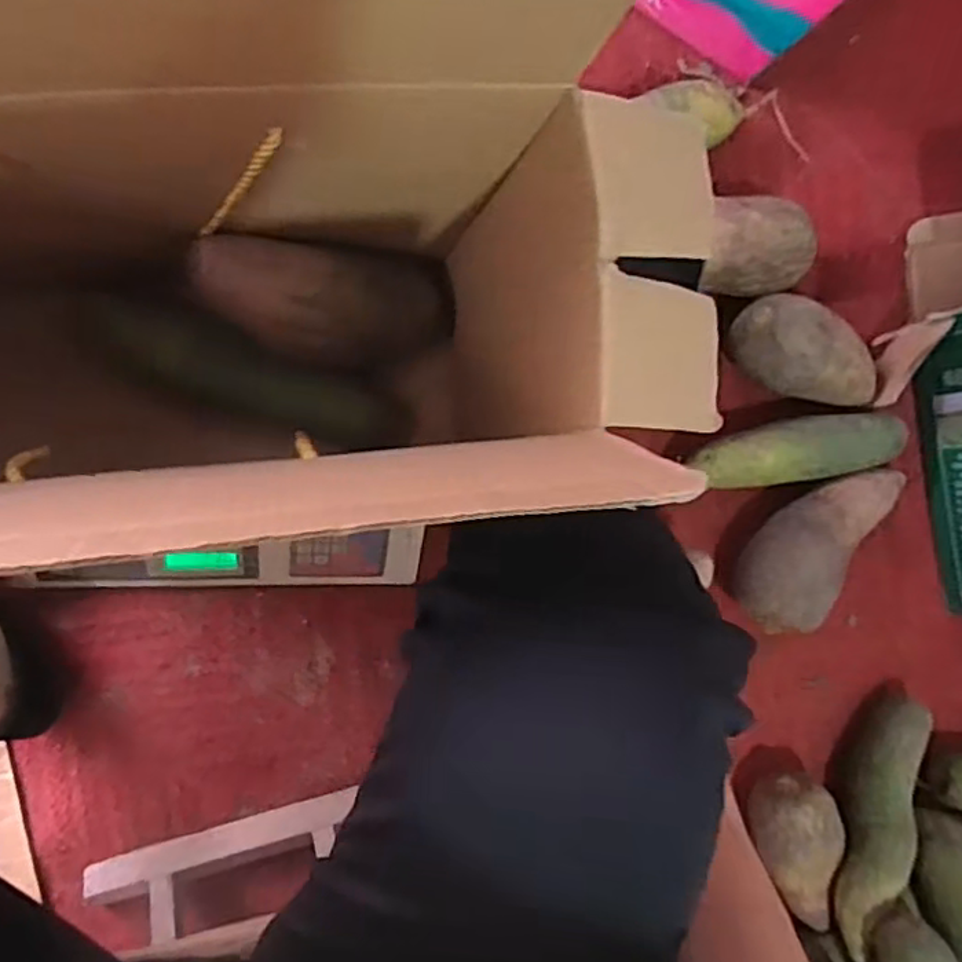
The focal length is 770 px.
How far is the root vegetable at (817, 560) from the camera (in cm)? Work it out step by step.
Endpoints: (864, 472), (765, 633)
Real size ≈ 16.2 cm
Size in the image = √((864 - 765)² + (633 - 472)²) = 189 px
Depth = focal length · real size / size in the image = 770 · 16.2 / 189 = 66.0 cm
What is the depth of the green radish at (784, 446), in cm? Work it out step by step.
Endpoints: (687, 463), (907, 432)
Real size ≈ 19.2 cm
Size in the image = √((907 - 687)² + (463 - 432)²) = 222 px
Depth = focal length · real size / size in the image = 770 · 19.2 / 222 = 66.6 cm
